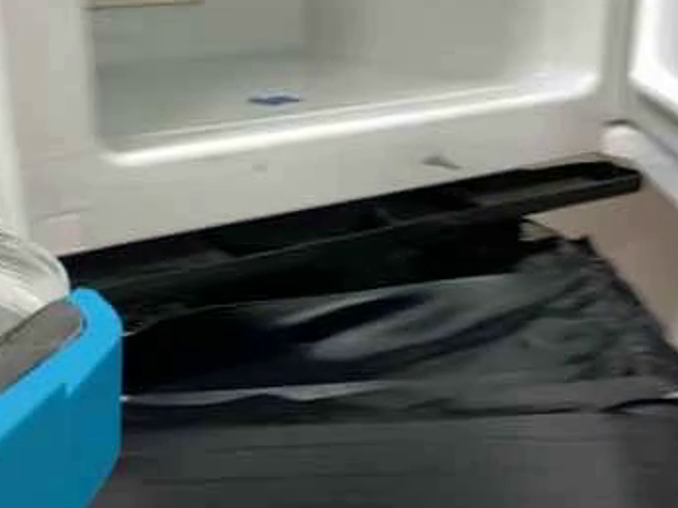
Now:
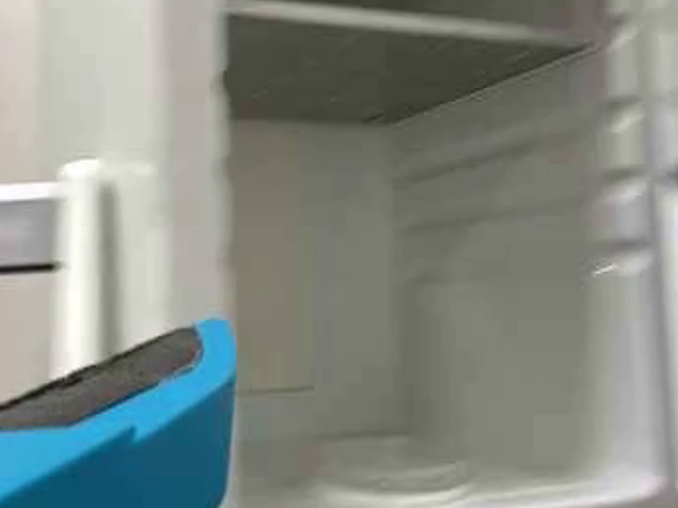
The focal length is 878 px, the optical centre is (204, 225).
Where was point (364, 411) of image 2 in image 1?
[263, 25]
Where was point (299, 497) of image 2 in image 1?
[183, 109]
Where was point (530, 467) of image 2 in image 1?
[447, 74]
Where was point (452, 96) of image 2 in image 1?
out of view
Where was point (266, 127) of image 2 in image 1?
out of view
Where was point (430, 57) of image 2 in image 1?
out of view
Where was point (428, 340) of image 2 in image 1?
out of view
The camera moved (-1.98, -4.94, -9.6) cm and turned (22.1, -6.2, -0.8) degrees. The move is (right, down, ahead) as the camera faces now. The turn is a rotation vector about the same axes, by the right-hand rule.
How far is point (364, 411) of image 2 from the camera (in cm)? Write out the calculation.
In image 1: (263, 25)
Lens distortion: small
With the camera's turn undone = (263, 25) rotated by (-22.1, 6.2, 0.8) degrees = (360, 370)
Shift in y = 370 - 411 = -41 px
Pixels from centre = 370 - 225 = 145 px
Depth = (focal length * move down - pixels from centre * move ahead) / shift = (878 * (-4.94) - 145 * (-9.6)) / (-41) = (-4337.32 - (-1392)) / (-41) = -2945.32 / (-41) = 71.8 cm
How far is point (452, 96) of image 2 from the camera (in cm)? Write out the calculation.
In image 1: out of view, so can't triangulate
Depth ≈ 66.6 cm
